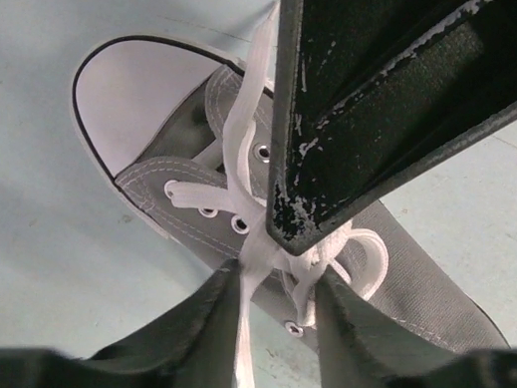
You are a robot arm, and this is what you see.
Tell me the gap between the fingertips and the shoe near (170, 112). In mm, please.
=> Approximately 87 mm.
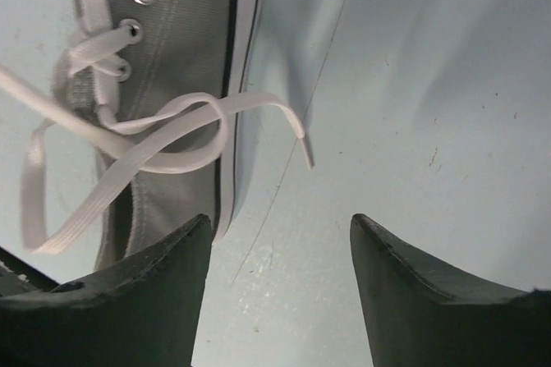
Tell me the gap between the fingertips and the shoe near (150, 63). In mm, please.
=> Approximately 86 mm.
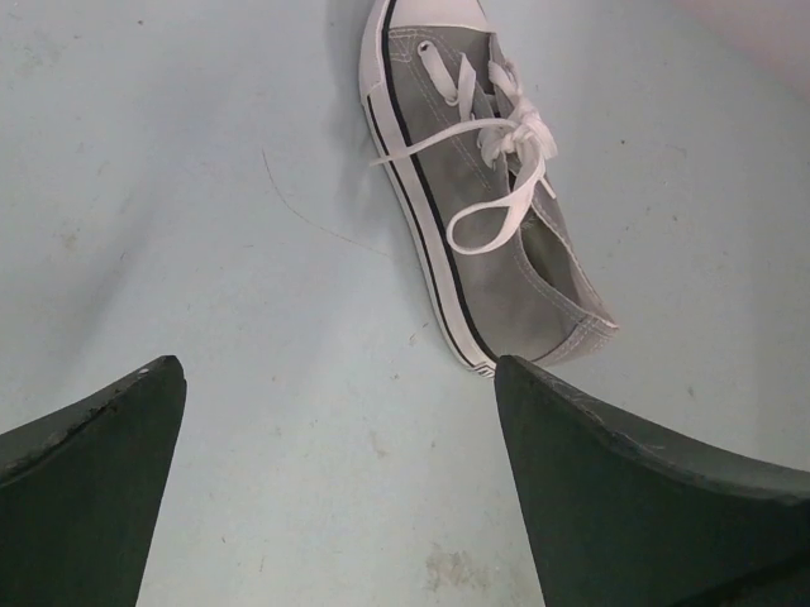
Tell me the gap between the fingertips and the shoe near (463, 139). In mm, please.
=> Approximately 181 mm.
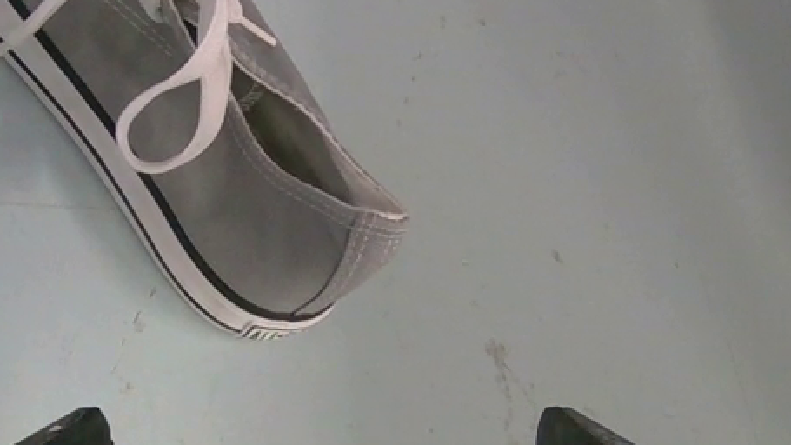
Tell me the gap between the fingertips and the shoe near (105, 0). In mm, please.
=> Approximately 164 mm.
